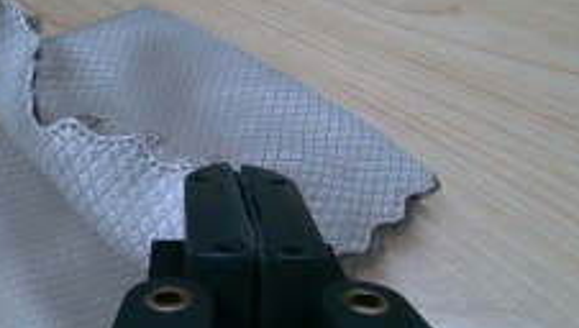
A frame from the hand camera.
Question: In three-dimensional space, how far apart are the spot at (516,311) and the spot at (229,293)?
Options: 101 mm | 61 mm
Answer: 101 mm

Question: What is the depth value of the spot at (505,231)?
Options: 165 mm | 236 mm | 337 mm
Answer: 165 mm

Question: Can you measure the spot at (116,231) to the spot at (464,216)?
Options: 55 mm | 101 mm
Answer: 101 mm

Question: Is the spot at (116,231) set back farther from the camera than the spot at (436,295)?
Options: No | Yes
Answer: No

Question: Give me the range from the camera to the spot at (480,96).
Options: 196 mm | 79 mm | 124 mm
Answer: 196 mm

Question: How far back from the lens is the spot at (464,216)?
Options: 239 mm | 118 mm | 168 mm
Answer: 168 mm

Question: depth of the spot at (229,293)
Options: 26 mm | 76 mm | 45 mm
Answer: 76 mm

